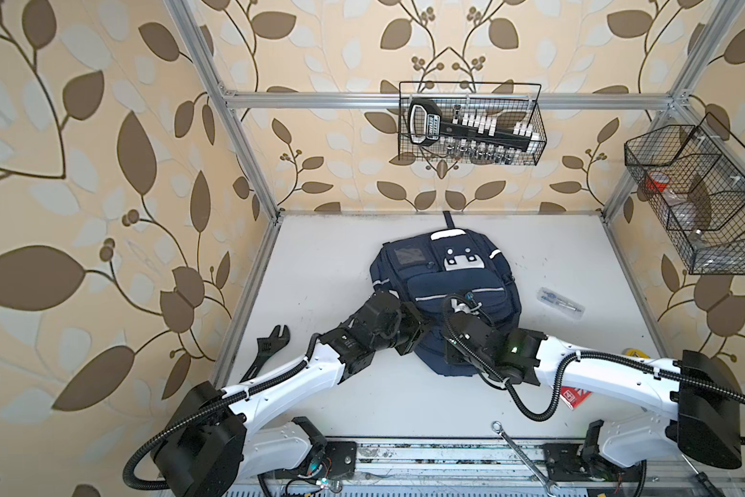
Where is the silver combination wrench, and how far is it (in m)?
(497, 426), 0.799 m
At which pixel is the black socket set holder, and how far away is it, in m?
(426, 125), 0.876 m
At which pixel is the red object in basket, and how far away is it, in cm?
(658, 180), 81.6 cm
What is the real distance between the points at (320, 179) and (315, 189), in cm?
6.0
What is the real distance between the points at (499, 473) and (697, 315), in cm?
62.3
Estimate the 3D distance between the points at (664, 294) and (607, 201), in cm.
37.7
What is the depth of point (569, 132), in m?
1.020
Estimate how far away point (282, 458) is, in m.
0.585
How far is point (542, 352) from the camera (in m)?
0.541
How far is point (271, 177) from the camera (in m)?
1.164
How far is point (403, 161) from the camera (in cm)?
113.0
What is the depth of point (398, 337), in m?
0.696
